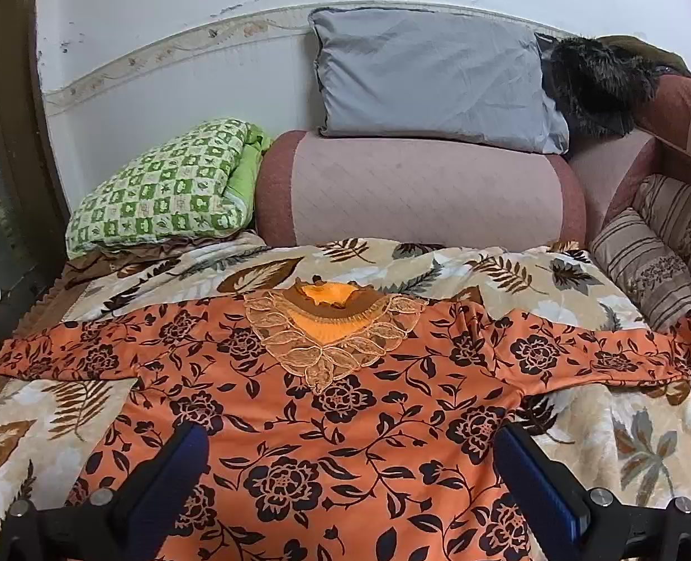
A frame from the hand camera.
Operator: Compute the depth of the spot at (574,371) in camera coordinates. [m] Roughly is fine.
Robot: 0.37
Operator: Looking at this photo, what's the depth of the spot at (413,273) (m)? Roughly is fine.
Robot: 0.61
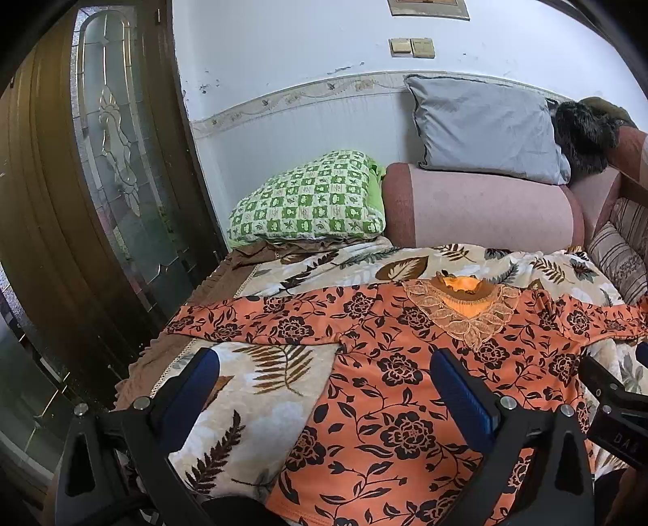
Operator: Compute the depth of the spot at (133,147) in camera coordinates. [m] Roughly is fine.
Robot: 0.66
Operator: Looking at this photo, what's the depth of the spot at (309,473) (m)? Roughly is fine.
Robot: 0.25
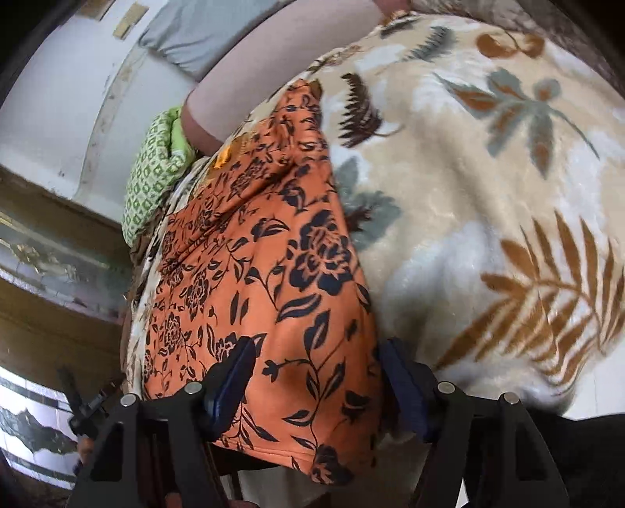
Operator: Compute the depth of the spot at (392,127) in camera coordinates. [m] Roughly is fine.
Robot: 0.19
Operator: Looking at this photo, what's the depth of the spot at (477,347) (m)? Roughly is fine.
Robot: 0.10
